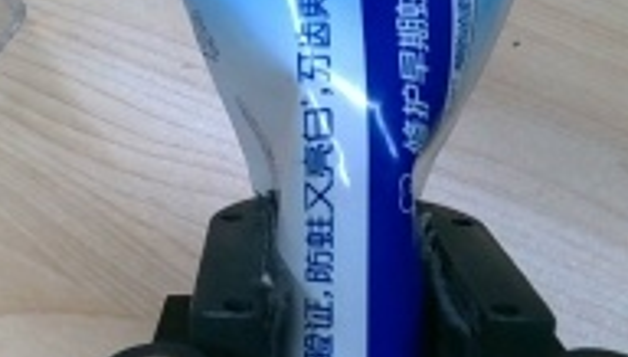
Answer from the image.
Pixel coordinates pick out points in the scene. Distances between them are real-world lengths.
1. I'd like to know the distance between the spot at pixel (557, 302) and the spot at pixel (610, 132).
5.1cm
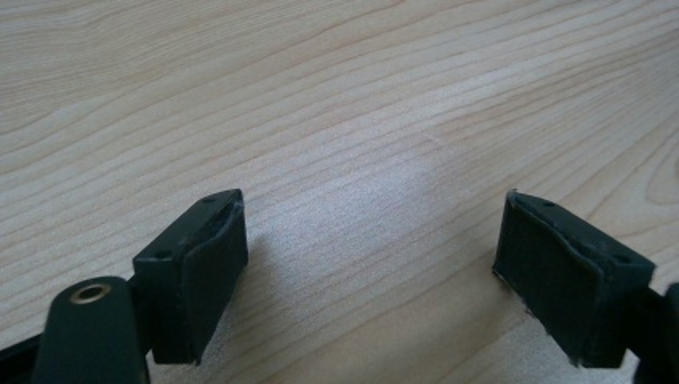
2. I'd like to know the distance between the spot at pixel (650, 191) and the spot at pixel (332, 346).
11.8cm
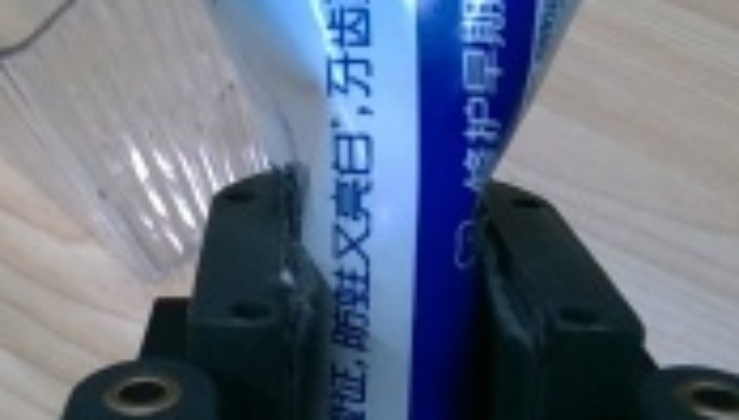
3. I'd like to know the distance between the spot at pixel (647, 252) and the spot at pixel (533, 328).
17.6cm
